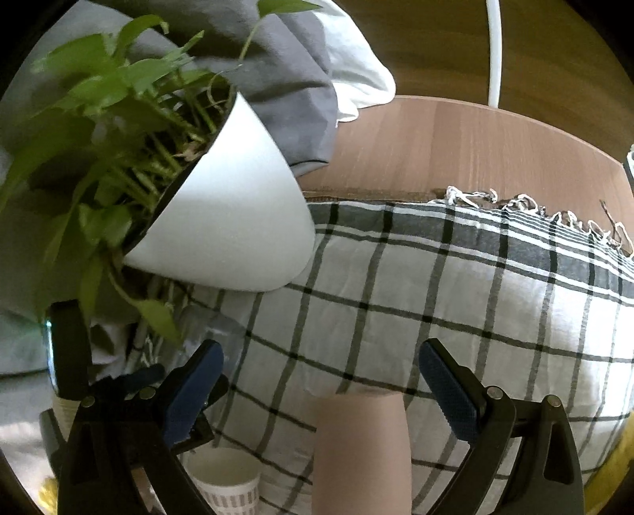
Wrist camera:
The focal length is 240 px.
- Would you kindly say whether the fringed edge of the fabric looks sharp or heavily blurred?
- Fairly sharp
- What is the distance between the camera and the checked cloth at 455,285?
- 17.7 cm
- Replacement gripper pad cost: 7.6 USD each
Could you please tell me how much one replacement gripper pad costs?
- 7.6 USD
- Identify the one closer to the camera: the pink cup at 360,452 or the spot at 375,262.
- the pink cup at 360,452
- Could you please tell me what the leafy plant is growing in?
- A white pot
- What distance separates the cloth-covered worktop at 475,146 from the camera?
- 20.8 cm
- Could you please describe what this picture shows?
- A gripper with two dark jaws is held over a table partly covered by a checked, fringed cloth, with a potted green plant, a pinkish cylindrical object and a small white cup nearby.
